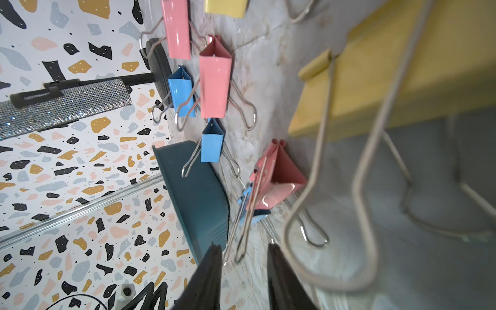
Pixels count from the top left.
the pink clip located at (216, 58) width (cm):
2.0
